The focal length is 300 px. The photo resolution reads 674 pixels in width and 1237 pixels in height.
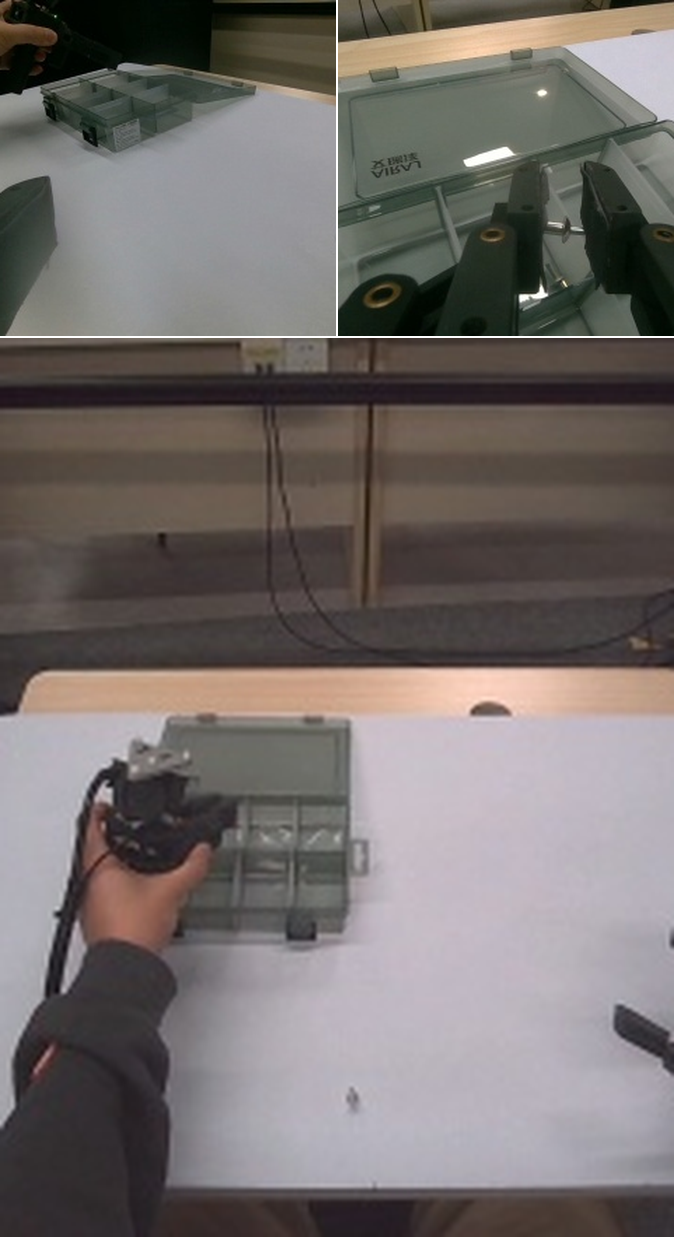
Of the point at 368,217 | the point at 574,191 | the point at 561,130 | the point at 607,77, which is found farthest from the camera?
the point at 607,77

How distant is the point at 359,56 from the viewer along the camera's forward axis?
0.306 meters

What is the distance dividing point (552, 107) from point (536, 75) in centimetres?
4.2

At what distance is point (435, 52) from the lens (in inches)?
12.55

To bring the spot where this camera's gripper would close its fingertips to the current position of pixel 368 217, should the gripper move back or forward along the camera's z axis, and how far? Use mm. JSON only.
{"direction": "forward", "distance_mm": 26}

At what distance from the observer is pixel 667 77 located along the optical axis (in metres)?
0.280

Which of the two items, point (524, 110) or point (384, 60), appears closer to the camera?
point (524, 110)

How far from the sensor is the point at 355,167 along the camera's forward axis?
7.39 inches

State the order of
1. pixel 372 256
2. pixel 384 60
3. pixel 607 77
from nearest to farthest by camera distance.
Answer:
1. pixel 372 256
2. pixel 607 77
3. pixel 384 60

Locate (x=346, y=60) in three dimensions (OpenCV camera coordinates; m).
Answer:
(-0.149, -0.101, 0.301)

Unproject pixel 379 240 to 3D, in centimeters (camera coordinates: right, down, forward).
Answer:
(-6.5, 3.8, 16.4)

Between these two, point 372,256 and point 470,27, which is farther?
point 470,27

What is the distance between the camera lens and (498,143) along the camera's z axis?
0.209 meters

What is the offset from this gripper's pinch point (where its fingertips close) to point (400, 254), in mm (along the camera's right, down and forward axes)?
(-74, 37, 50)

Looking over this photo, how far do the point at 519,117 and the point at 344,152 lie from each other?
11.7 cm

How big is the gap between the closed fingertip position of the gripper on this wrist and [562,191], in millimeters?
77

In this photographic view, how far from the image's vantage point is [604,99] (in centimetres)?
23.7

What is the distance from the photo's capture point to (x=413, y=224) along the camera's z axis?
171 mm

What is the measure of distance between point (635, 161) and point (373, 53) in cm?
26.7

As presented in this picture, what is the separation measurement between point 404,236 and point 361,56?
21.8cm

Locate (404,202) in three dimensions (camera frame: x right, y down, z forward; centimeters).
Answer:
(-4.5, 1.6, 14.2)

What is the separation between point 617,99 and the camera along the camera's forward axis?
230 mm

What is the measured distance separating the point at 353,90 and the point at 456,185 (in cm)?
14.0

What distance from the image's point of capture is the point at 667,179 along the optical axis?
0.629 feet

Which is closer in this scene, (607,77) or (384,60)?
(607,77)

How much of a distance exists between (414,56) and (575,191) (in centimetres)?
22.2

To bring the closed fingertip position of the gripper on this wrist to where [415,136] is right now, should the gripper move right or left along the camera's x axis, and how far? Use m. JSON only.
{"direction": "left", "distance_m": 0.079}
